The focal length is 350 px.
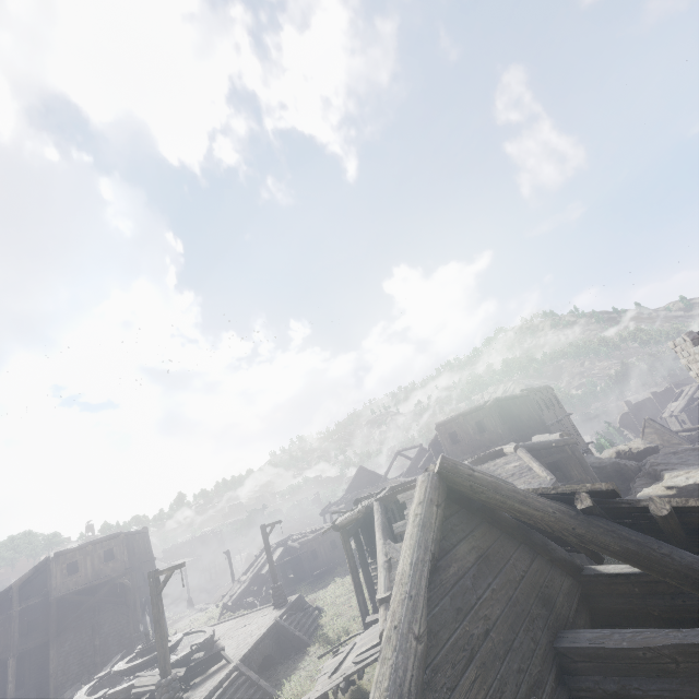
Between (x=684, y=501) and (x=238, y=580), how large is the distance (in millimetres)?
42152

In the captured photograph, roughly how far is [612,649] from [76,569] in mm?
45245

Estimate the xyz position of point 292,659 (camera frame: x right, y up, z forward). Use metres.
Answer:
(-2.88, -15.55, 17.55)

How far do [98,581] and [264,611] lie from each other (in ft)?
51.6

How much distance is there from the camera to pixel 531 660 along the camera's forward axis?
16.4ft

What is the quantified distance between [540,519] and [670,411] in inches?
2780

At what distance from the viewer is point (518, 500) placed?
16.3 ft

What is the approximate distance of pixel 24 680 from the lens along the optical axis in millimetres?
27672

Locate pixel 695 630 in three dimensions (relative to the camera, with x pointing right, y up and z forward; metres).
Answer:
(4.75, -3.86, 4.80)

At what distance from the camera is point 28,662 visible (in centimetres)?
2819

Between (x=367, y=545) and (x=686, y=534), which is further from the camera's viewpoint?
(x=367, y=545)

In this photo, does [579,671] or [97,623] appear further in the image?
[97,623]

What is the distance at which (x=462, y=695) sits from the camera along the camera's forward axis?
153 inches

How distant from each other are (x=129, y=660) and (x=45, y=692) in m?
20.2

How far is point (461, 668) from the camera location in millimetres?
4051

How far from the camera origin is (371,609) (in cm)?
1758

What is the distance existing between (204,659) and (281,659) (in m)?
4.49

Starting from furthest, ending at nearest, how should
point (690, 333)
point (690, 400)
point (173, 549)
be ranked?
point (173, 549), point (690, 400), point (690, 333)

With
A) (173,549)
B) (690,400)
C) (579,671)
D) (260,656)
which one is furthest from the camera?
(173,549)

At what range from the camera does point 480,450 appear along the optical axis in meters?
25.5

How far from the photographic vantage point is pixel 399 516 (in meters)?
20.5

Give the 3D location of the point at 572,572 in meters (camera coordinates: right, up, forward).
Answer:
(4.73, -4.73, 7.39)
